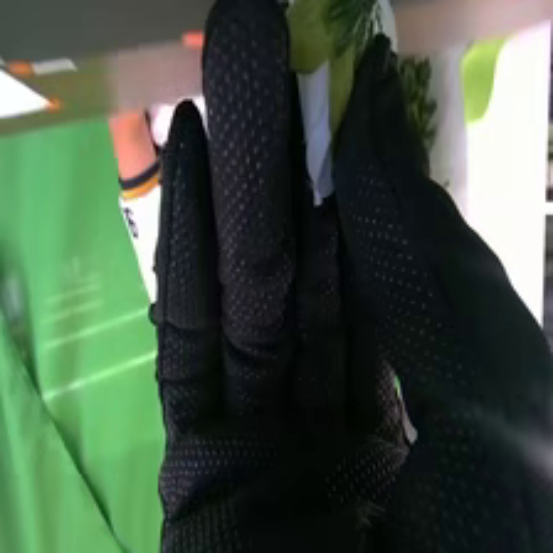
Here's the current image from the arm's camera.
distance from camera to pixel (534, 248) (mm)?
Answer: 2808 millimeters, roughly.
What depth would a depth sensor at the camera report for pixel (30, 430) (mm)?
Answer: Looks like 1042 millimeters.
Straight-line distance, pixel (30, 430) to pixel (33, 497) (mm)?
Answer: It's about 156 millimeters.
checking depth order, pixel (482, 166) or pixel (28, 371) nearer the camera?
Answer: Pixel (28, 371) is in front.
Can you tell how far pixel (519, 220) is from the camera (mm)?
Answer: The camera is 2689 millimeters from pixel (519, 220).
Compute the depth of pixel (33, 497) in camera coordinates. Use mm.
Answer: I'd estimate 1068 millimeters.
